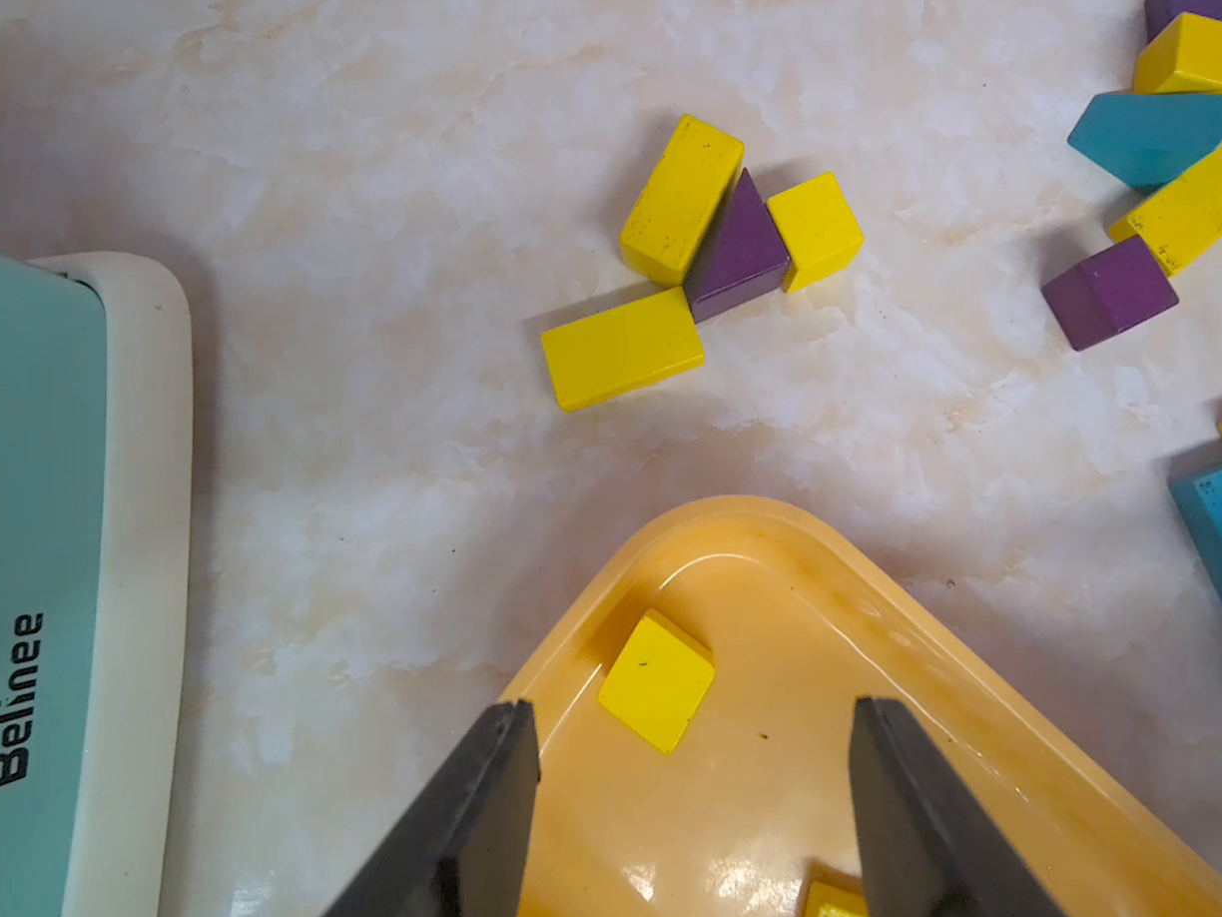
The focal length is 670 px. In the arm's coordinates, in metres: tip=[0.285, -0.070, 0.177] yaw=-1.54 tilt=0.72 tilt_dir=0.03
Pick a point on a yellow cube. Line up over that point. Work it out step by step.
Yellow cube: at (655, 683)
Where the gripper would land: (686, 630)
Gap right in the picture ≈ -0.010 m
Gap up in the picture ≈ -0.014 m
Picture right, in the arm's axes = (cos(yaw), sin(yaw)) = (cos(-1.54), sin(-1.54)) = (0.031, -1.000)
Picture up, in the arm's axes = (-sin(yaw), cos(yaw)) = (1.000, 0.031)
Move = gap right · picture right + gap up · picture up = -0.010 · (0.031, -1.000) + (-0.014) · (1.000, 0.031) = (-0.014, 0.010) m
New position = tip + move = (0.285, -0.070) + (-0.014, 0.010) = (0.271, -0.060) m
Distance to move = √((-0.014)² + 0.010²) = 0.017 m
Lined up before the move (within 0.02 m)? 0.017 < 0.02, so yes
